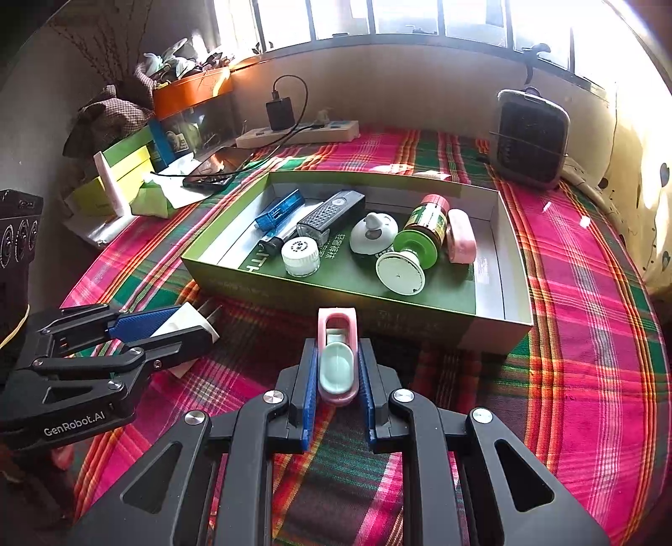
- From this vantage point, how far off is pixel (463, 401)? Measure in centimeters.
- 12.1 cm.
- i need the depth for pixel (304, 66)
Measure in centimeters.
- 43.5 cm.
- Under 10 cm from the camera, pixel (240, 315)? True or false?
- False.
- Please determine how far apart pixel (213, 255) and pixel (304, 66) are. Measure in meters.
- 0.521 m.
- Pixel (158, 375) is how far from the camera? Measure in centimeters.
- 15.0 cm.
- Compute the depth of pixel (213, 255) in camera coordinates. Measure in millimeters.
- 211 mm.
